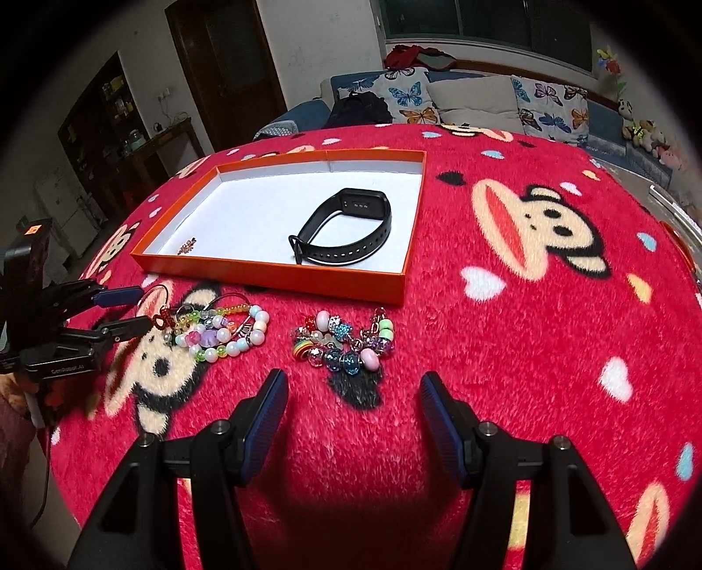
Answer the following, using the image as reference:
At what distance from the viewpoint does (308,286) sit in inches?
6.98

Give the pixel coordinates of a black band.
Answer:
[346, 231]

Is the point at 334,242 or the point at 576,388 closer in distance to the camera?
the point at 576,388

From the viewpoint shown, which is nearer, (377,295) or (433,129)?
(377,295)

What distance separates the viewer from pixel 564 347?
0.13 meters

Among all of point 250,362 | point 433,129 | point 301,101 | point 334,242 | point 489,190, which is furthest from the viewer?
point 301,101

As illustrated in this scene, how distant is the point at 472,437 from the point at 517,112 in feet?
6.16

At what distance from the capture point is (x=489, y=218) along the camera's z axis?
21.1 cm

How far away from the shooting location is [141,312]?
20.9 cm

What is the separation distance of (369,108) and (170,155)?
7.458 feet

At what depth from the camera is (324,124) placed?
1424 mm

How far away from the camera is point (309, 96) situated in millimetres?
1571

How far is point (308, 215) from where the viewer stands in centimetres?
24.5

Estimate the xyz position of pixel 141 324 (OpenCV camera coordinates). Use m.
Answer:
(-0.184, 0.018, 0.183)

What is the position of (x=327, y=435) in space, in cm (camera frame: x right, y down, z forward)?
(-1.3, 6.6, 12.4)

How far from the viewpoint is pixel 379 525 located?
0.09 metres

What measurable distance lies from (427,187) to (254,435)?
0.27 meters

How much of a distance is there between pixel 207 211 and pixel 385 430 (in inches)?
12.87
